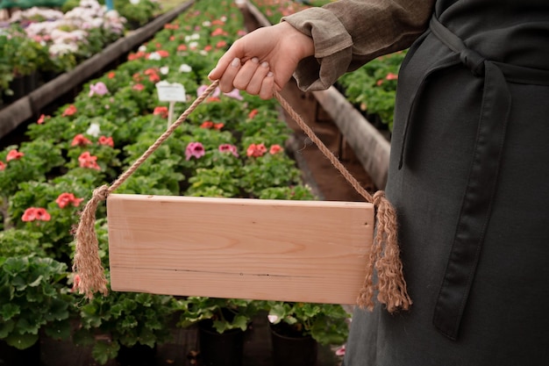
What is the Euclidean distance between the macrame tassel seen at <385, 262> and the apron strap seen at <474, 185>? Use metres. ~0.16 m
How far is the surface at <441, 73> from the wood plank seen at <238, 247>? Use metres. I'd say 0.35 m.
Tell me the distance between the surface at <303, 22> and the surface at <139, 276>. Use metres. Straight line: 0.41 m.
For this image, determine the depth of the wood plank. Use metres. Roughly 1.29 m.
